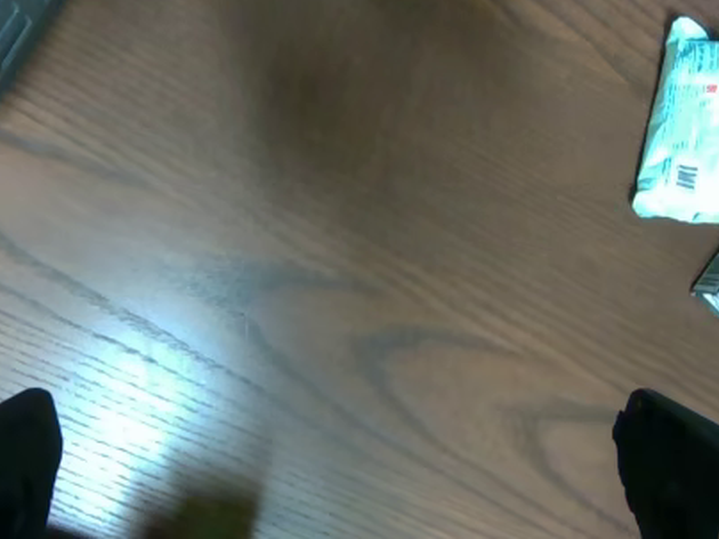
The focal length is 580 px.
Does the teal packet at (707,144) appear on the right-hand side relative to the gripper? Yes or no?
Yes
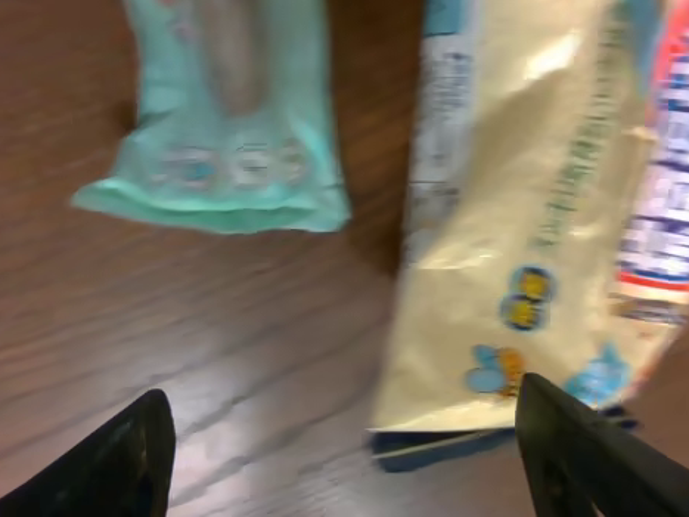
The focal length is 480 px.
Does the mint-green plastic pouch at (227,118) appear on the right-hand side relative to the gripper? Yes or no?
No
